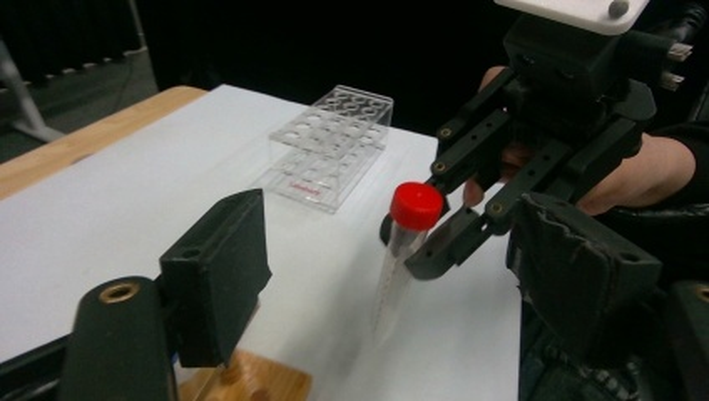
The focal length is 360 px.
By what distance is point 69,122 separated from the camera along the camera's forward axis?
63.98 inches

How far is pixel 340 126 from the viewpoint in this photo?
399 mm

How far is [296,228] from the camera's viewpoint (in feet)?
1.21

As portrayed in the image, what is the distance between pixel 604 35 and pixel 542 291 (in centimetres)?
12.3

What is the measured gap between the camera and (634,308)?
65 mm

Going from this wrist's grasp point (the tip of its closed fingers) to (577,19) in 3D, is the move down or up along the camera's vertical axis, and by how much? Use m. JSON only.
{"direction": "up", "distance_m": 0.079}

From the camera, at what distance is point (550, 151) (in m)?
0.17

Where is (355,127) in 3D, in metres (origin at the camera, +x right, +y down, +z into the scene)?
(0.001, -0.082, 0.405)

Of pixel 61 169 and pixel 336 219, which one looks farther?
pixel 61 169

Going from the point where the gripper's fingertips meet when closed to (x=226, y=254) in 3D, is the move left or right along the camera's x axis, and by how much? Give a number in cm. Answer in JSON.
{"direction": "left", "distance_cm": 3.8}

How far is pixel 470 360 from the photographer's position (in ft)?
0.90

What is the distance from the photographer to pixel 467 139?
19.8 centimetres

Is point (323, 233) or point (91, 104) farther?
point (91, 104)

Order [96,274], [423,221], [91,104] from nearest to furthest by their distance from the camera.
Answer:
1. [423,221]
2. [96,274]
3. [91,104]

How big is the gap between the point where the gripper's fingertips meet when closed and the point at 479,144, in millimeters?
107

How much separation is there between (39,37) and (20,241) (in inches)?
83.73

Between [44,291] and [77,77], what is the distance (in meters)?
2.28

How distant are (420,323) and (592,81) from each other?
0.696 ft

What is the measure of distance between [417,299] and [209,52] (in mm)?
1408

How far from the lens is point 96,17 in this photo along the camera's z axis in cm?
201.2

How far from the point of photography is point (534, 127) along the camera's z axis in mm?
191

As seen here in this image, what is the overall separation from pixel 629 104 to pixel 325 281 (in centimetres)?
24.5

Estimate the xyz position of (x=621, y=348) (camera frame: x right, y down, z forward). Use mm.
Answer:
(51, 28, 68)

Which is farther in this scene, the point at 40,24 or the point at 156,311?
the point at 40,24

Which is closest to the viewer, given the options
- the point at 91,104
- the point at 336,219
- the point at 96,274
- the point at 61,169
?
the point at 96,274

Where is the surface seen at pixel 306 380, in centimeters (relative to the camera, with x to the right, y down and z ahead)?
(-3.1, 11.8, 23.8)

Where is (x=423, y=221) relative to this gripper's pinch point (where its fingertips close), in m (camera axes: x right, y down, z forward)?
(0.020, 0.001, 0.039)
